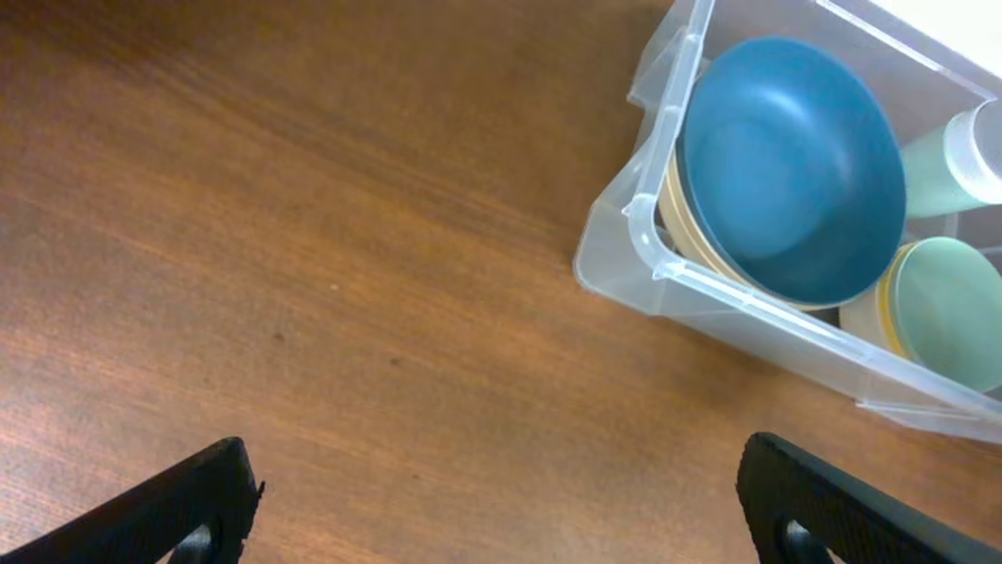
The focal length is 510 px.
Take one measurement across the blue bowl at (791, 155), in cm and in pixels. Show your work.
Real size: about 19.9 cm
Edge pixels: (731, 49), (855, 297)
Apparent size = sqrt((855 - 731)^2 + (297 - 49)^2) = 277 px
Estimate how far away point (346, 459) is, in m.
0.324
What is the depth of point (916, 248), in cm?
38.7
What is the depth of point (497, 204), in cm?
38.3
